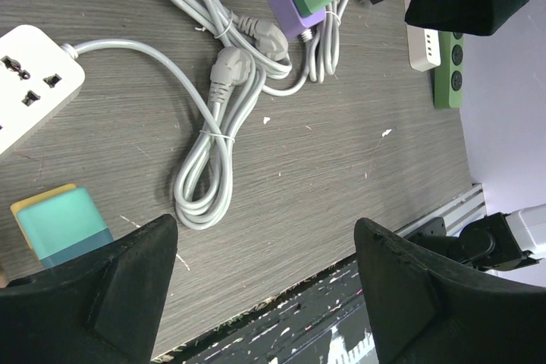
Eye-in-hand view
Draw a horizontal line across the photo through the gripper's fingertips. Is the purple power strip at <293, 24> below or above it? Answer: above
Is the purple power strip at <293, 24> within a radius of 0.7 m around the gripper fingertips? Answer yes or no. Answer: yes
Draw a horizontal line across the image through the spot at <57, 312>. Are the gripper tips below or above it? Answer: above
